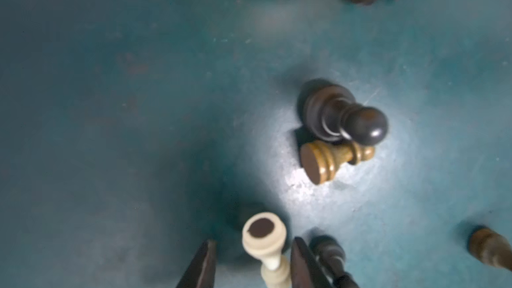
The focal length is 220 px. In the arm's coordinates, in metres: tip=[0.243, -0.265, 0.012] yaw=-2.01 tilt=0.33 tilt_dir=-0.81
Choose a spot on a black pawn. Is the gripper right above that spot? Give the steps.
Black pawn: pixel (340, 111)
Spot straight below the gripper: (251, 252)
Offset right in the picture ≈ 0.027 m
Offset up in the picture ≈ 0.059 m
Picture right, in the arm's axes = (cos(yaw), sin(yaw)) = (cos(-2.01), sin(-2.01)) = (-0.425, -0.905)
Picture up, in the arm's axes = (-sin(yaw), cos(yaw)) = (0.905, -0.425)
Move = offset right × picture right + offset up × picture up = 0.027 × (-0.425, -0.905) + 0.059 × (0.905, -0.425) = (0.042, -0.050) m
New position = tip + move = (0.243, -0.265) + (0.042, -0.050) = (0.285, -0.315) m
Distance to move = √(0.042² + (-0.050)²) = 0.065 m
Lined up (within 0.02 m)? 0.065 ≥ 0.02, so no
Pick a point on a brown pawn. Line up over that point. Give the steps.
Brown pawn: pixel (329, 158)
Spot straight below the gripper: (251, 252)
Offset right in the picture ≈ 0.027 m
Offset up in the picture ≈ 0.042 m
Picture right, in the arm's axes = (cos(yaw), sin(yaw)) = (cos(-2.01), sin(-2.01)) = (-0.425, -0.905)
Picture up, in the arm's axes = (-sin(yaw), cos(yaw)) = (0.905, -0.425)
Move = offset right × picture right + offset up × picture up = 0.027 × (-0.425, -0.905) + 0.042 × (0.905, -0.425) = (0.027, -0.042) m
New position = tip + move = (0.243, -0.265) + (0.027, -0.042) = (0.270, -0.307) m
Distance to move = √(0.027² + (-0.042)²) = 0.050 m
Lined up to begin with (within 0.02 m)? 0.050 ≥ 0.02, so no
